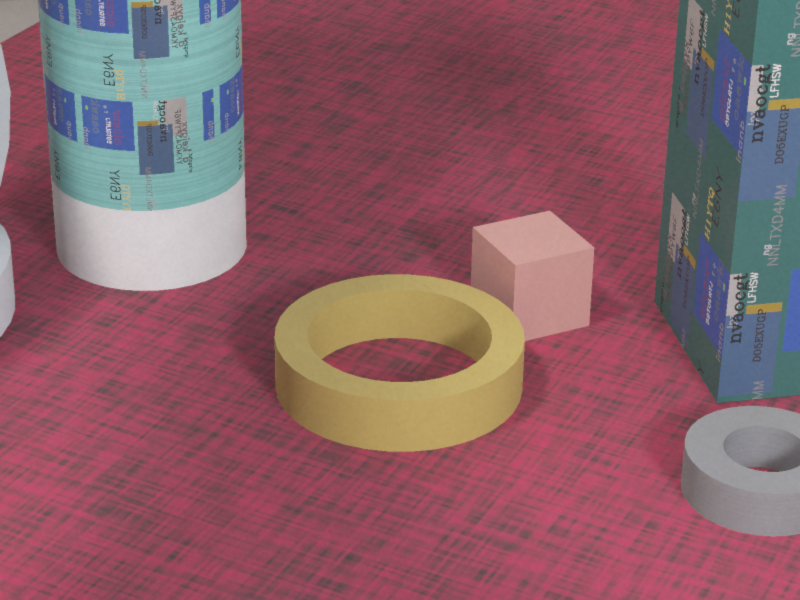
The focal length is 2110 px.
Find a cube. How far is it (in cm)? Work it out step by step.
Position in the image: (535, 271)
Edge pixels: (521, 217), (547, 335)
Apparent span = √((547 − 521)² + (335 − 217)²) = 121 px
Actual span ≈ 5.3 cm
Distance from the camera = focal length × actual span / apparent span = 2110 × 5.3 / 121 = 92.4 cm
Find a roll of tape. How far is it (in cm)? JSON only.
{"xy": [737, 485], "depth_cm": 78.1}
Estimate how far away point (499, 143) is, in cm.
108.5
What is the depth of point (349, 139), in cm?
108.7
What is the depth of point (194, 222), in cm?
93.5
